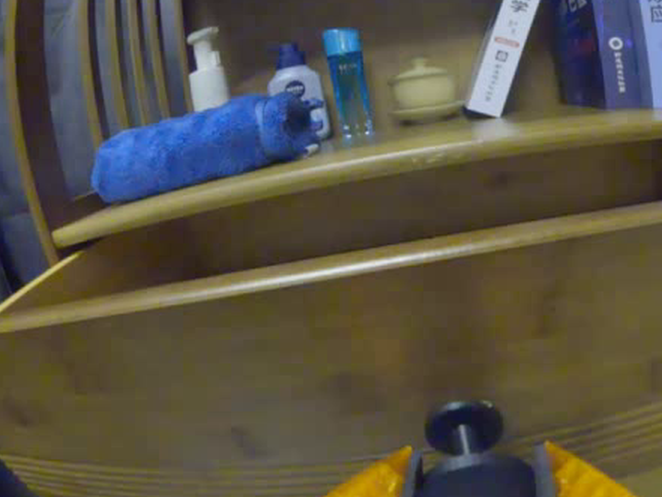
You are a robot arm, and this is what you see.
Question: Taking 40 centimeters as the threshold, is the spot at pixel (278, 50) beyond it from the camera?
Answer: Yep

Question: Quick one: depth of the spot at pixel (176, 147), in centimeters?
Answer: The spot at pixel (176, 147) sits about 36.0 centimeters away.

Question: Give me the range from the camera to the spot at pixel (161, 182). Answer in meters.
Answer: I'd estimate 0.372 meters.

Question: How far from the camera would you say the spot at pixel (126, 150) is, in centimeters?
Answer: Around 36.7 centimeters.

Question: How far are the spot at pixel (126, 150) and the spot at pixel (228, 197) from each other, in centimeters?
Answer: Best guess: 12.8 centimeters.

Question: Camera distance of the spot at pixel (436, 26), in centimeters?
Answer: Depth: 57.4 centimeters.

